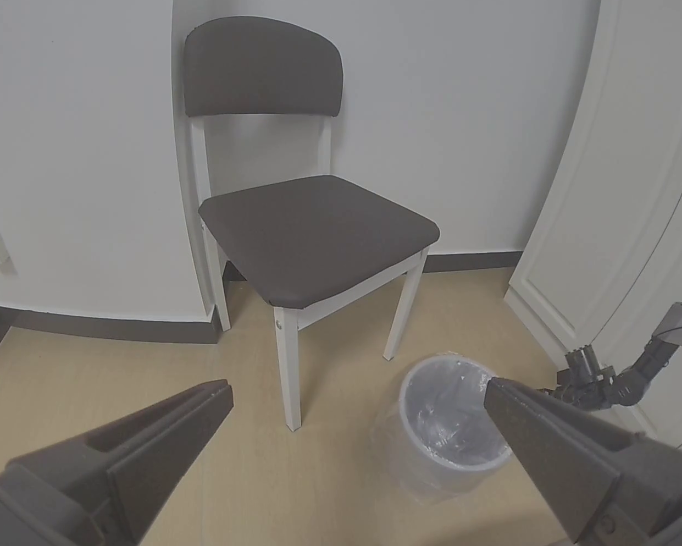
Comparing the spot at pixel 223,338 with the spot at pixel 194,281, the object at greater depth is the spot at pixel 223,338.
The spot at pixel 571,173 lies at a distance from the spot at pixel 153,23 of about 1111 mm.
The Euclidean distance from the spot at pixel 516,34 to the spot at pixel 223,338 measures 1330 mm.
